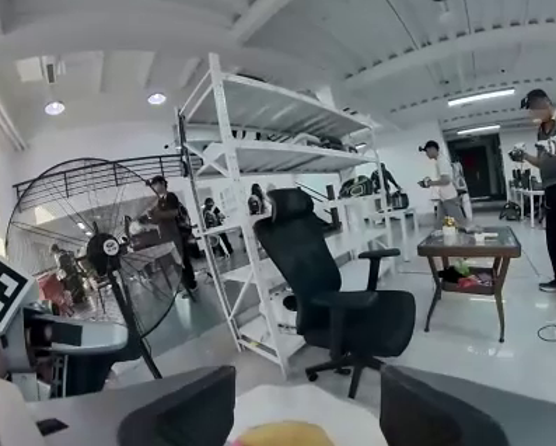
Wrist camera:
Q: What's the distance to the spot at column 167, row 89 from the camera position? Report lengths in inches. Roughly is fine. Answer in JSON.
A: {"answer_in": 155}
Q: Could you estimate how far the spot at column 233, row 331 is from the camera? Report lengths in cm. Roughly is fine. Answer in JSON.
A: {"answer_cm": 154}
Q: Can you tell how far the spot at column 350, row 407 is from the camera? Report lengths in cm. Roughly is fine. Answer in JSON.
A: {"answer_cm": 59}
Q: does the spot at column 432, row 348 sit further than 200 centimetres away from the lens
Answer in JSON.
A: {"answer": false}
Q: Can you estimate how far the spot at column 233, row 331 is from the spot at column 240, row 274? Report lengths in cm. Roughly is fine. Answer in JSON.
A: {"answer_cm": 51}
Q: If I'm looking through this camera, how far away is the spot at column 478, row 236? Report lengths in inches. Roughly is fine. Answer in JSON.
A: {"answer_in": 38}
